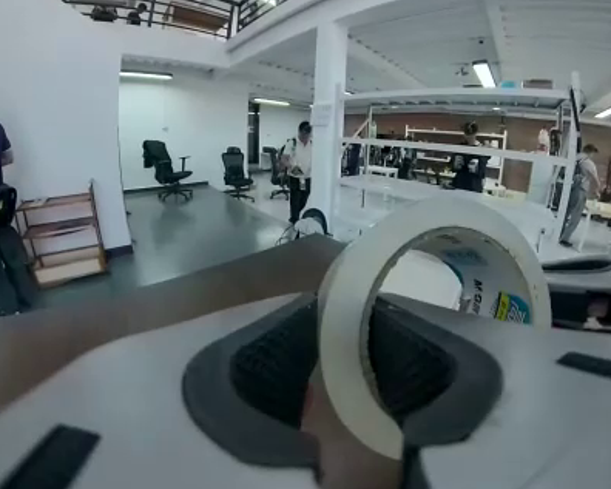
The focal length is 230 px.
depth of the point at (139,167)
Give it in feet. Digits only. 12.5
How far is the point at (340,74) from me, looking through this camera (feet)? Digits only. 6.3
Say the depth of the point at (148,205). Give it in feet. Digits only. 11.4
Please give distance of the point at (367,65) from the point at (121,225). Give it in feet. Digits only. 13.6
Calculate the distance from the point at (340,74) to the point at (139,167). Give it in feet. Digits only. 13.1
